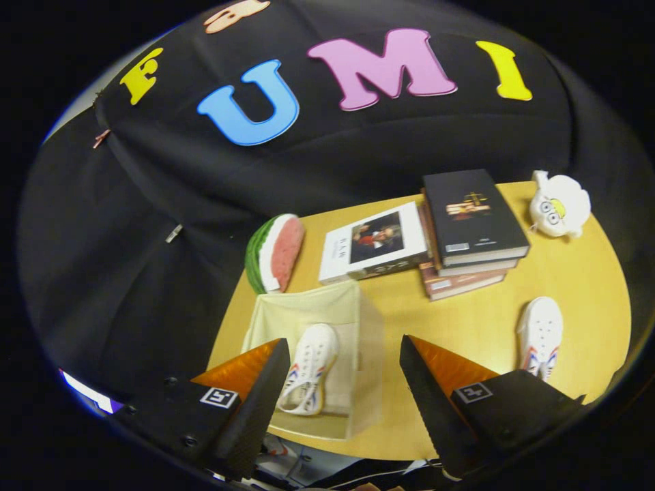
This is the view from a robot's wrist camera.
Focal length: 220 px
> What is the depth separation between the bench seen at (482, 320) and pixel (273, 234), the farther of the two? Report lengths in cm.
~30.2 cm
> What is the depth separation between pixel (473, 143) and pixel (233, 129), the farther of the two? Report lengths in cm.
~8.6 cm
> What is the depth separation between pixel (396, 236) and pixel (409, 129), the farther of the two? Report lengths in cm.
~10.1 cm
